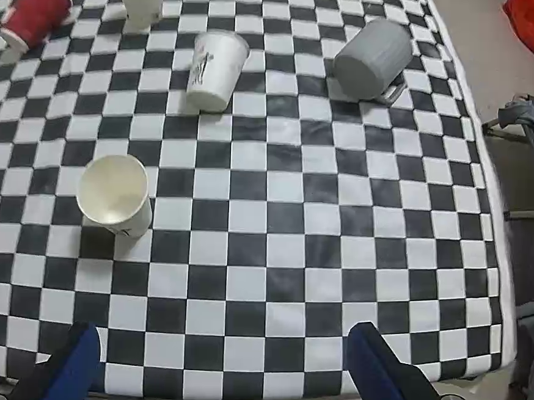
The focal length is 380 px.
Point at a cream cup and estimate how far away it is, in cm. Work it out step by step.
Position in the image: (115, 203)
Opposite edges: (100, 227), (138, 159)
Size in the image = √((138 − 100)² + (227 − 159)²) = 78 px
True size ≈ 7.8 cm
Depth = focal length × true size / size in the image = 380 × 7.8 / 78 = 38.0 cm
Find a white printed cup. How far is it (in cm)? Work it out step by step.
Position in the image: (216, 72)
Opposite edges: (190, 67), (239, 77)
Size in the image = √((239 − 190)² + (77 − 67)²) = 50 px
True size ≈ 6.3 cm
Depth = focal length × true size / size in the image = 380 × 6.3 / 50 = 47.9 cm
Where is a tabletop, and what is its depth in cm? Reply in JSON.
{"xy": [286, 239], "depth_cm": 43.8}
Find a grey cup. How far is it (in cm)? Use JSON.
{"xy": [371, 58], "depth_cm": 43.1}
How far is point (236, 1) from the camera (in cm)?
55.2
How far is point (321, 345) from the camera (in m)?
0.404
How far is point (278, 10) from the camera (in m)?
0.546
